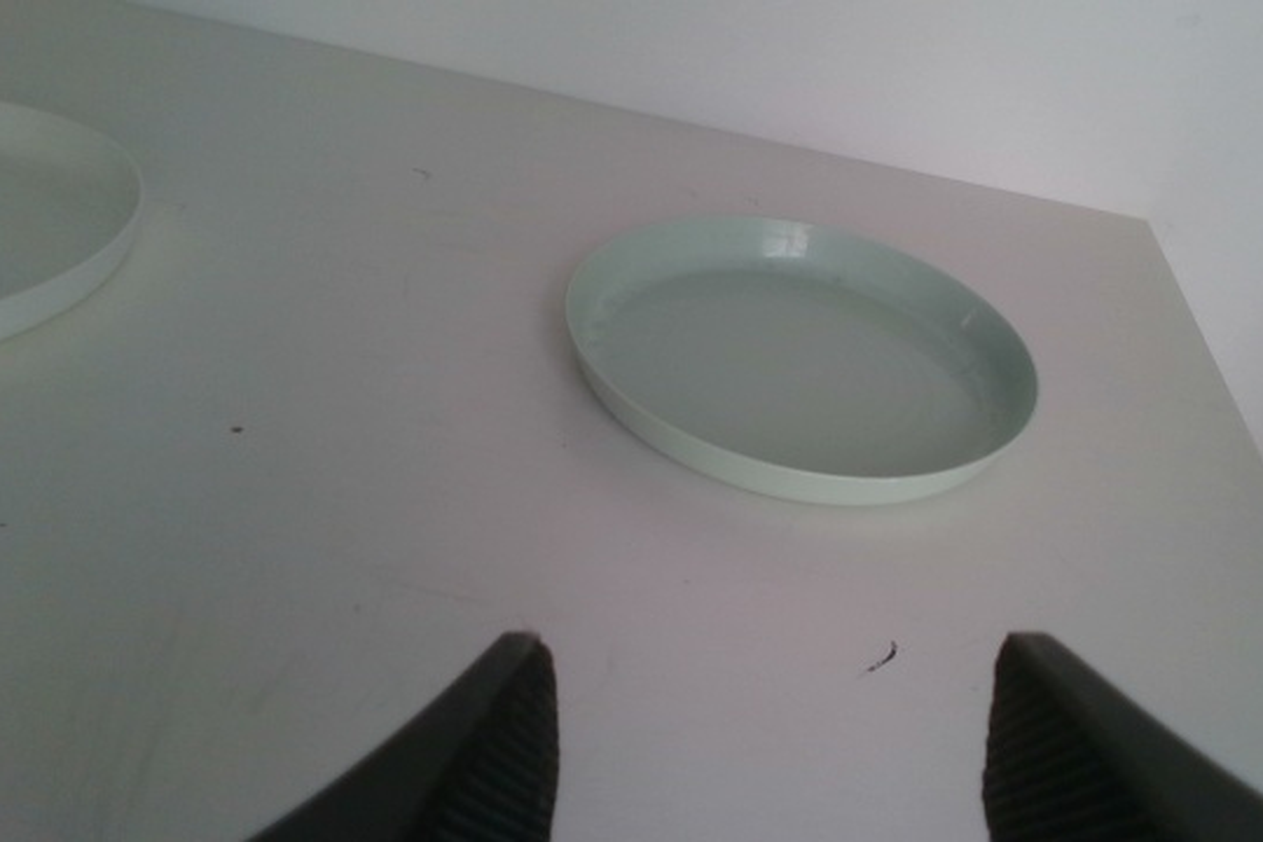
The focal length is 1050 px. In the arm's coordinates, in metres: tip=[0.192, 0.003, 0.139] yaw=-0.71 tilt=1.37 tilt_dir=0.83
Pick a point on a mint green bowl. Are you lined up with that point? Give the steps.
Mint green bowl: pixel (796, 352)
Spot straight below the gripper: below the image
Error right in the image ~ 0.039 m
Error up in the image ~ 0.298 m
Image right, in the arm's axes = (cos(yaw), sin(yaw)) = (cos(-0.71), sin(-0.71)) = (0.758, -0.652)
Image up, in the arm's axes = (-sin(yaw), cos(yaw)) = (0.652, 0.758)
Move = error right * image right + error up * image up = 0.039 * (0.758, -0.652) + 0.298 * (0.652, 0.758) = (0.224, 0.200) m
Goal = tip + move = (0.192, 0.003) + (0.224, 0.200) = (0.416, 0.203) m
Distance to move = sqrt(0.224**2 + 0.200**2) = 0.300 m
Lined up (within 0.02 m)? 0.300 >= 0.02, so no
